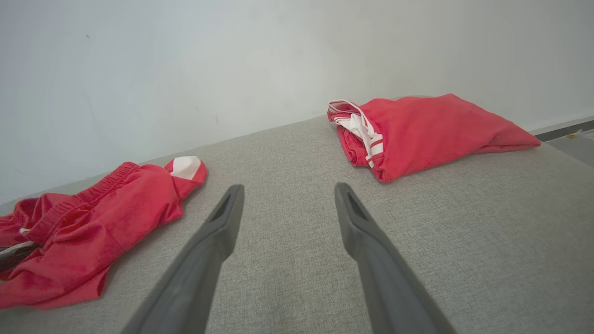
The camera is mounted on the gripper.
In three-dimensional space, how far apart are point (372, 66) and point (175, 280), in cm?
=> That's roughly 62.4 cm.
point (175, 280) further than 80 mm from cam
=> Nope
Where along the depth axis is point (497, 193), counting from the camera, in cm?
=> It's roughly 20.3 cm from the lens.
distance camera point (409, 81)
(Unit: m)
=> 0.582 m from the camera.
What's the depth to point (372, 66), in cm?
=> The camera is 55.4 cm from point (372, 66).
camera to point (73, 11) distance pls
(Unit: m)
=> I'd estimate 0.431 m.
